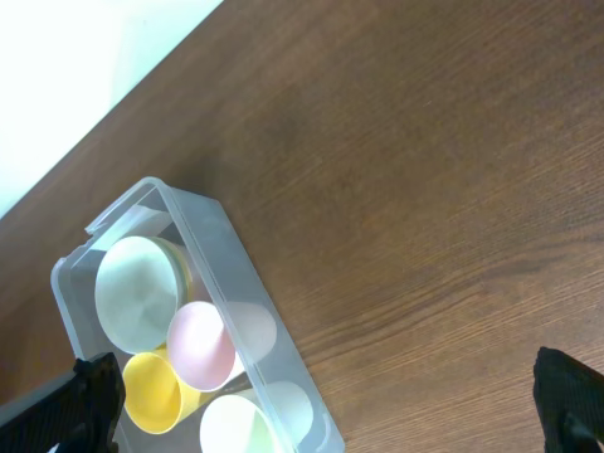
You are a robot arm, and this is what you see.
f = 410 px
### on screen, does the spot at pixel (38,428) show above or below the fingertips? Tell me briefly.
The spot at pixel (38,428) appears below the fingertips in the frame.

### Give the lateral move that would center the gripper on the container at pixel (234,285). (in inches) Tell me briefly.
From here, 3.2 inches left.

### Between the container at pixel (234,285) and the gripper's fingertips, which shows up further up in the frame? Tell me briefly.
In the frame, the container at pixel (234,285) appears further up.

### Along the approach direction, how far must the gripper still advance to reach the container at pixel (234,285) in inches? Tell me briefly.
It's 9.9 inches.

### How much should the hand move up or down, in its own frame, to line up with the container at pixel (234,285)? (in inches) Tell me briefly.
Shift 5.5 inches down.

